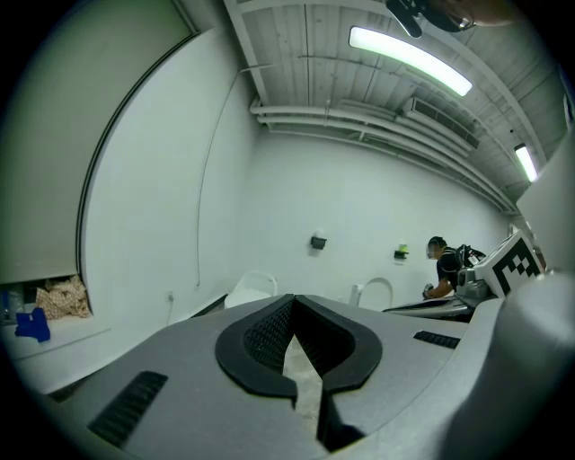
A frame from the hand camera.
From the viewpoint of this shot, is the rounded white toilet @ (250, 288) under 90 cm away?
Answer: Nope
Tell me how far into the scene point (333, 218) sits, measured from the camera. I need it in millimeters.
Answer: 1598 mm
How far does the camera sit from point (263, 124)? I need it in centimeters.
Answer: 176.9 cm
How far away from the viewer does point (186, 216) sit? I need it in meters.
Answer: 0.898 m
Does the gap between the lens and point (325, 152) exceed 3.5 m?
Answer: Nope
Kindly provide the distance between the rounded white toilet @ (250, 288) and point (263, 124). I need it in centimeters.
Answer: 226.3 cm
